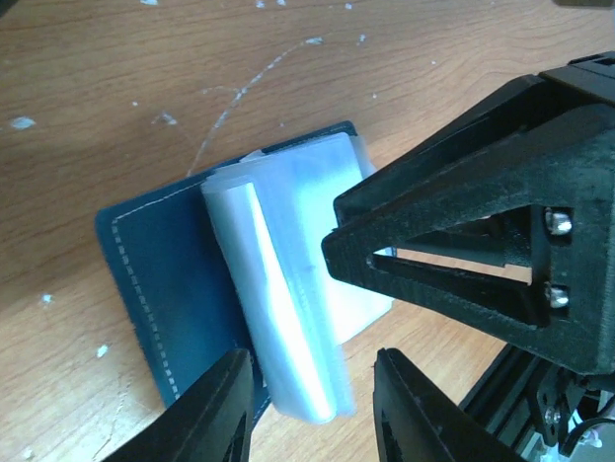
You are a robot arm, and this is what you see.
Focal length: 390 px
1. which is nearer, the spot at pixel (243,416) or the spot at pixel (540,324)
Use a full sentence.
Measured from the camera, the closer of the spot at pixel (243,416) and the spot at pixel (540,324) is the spot at pixel (243,416).
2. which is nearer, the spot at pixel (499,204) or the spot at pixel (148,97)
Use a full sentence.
Measured from the camera, the closer of the spot at pixel (499,204) and the spot at pixel (148,97) is the spot at pixel (499,204).
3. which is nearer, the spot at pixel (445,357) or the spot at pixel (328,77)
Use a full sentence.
Measured from the camera, the closer of the spot at pixel (445,357) and the spot at pixel (328,77) is the spot at pixel (328,77).
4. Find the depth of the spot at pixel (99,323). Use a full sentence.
The range from the camera to the spot at pixel (99,323) is 14.2 centimetres.
